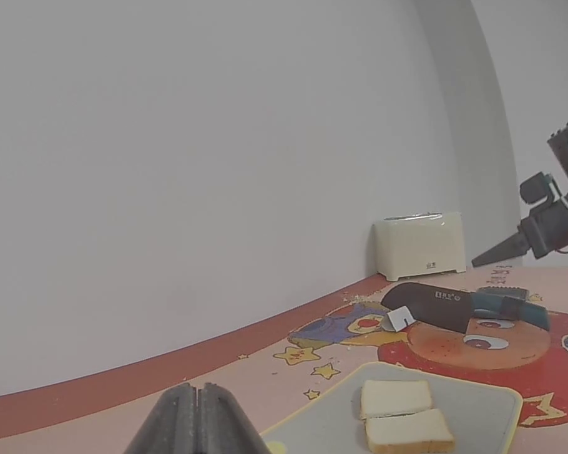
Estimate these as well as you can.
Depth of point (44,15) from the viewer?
35.1 centimeters
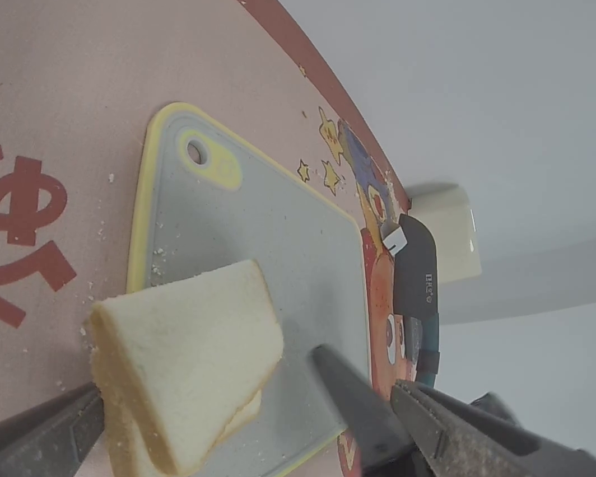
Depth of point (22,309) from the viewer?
6.1 centimeters
